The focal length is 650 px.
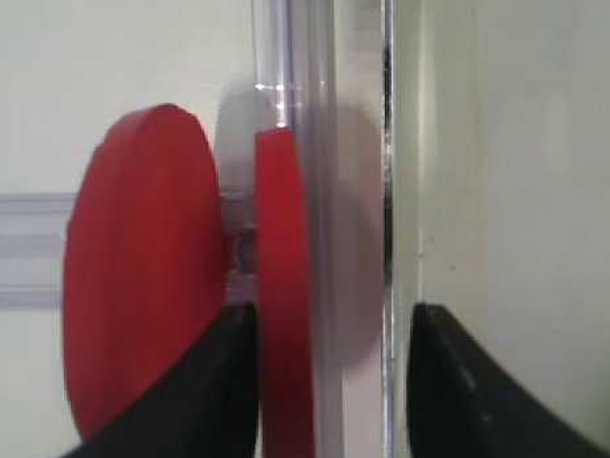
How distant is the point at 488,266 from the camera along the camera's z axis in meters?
0.186

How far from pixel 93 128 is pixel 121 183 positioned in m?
0.080

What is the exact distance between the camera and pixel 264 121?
0.598 feet

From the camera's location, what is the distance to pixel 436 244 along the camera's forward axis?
0.186m

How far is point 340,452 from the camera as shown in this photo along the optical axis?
205mm

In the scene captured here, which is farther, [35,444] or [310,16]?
[35,444]

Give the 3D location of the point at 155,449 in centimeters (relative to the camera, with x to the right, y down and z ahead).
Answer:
(-1.6, 2.4, 7.5)

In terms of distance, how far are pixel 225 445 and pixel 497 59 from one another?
0.124m

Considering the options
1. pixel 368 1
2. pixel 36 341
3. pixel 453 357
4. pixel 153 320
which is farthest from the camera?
pixel 36 341

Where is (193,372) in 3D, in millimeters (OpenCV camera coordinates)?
(-15, 20, 93)

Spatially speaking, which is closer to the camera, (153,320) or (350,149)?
(153,320)

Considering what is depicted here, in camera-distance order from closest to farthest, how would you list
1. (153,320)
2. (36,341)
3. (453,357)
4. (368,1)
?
(453,357) < (153,320) < (368,1) < (36,341)

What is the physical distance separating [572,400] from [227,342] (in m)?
0.132

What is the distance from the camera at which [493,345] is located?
192 mm

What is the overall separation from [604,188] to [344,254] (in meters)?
0.074

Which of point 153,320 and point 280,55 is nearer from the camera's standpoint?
point 153,320

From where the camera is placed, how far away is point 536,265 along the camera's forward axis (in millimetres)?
184

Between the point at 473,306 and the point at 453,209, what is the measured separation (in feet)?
0.097

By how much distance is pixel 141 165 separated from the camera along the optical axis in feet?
0.404

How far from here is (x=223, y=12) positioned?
177 millimetres

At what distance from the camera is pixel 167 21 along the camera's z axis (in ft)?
0.588

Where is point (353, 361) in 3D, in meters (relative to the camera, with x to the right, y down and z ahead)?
(0.015, 0.039, 0.197)

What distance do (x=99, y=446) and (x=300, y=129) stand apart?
0.120m
